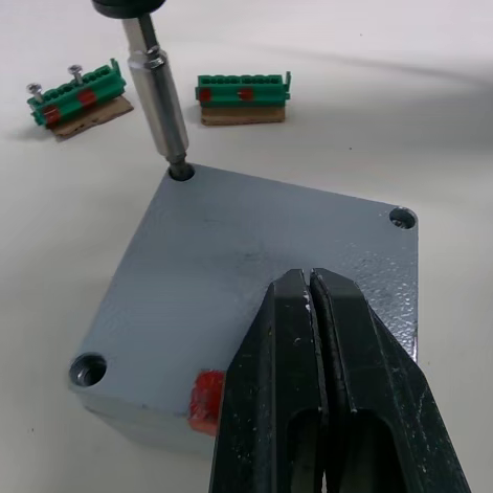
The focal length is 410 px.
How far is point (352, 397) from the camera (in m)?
0.06
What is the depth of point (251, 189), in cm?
12.1
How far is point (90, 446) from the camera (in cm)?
12.0
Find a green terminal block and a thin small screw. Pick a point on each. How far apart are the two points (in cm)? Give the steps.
Green terminal block: pixel (57, 105), depth ~ 19.7 cm
Thin small screw: pixel (75, 70), depth ~ 20.7 cm
Offset in the image plane ~ 2.1 cm
Depth offset = 20.7 - 19.7 = 1.0 cm
Straight-line distance = sqrt(offset in the image plane**2 + depth offset**2) = sqrt(2.1**2 + 1.0**2) = 2.3 cm
